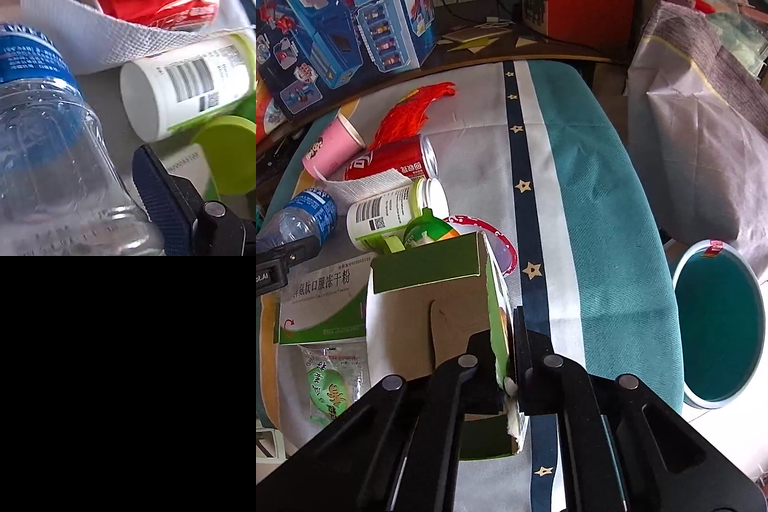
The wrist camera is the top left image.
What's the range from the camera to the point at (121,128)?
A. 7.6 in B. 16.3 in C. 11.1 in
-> A
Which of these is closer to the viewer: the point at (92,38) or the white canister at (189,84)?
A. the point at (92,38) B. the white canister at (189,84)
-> A
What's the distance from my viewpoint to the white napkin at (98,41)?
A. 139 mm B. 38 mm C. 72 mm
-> A
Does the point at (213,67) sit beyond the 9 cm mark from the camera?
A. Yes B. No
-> A
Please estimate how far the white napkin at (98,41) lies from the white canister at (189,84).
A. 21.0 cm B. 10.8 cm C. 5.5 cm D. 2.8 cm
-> C
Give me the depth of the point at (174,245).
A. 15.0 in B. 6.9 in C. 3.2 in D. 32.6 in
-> C
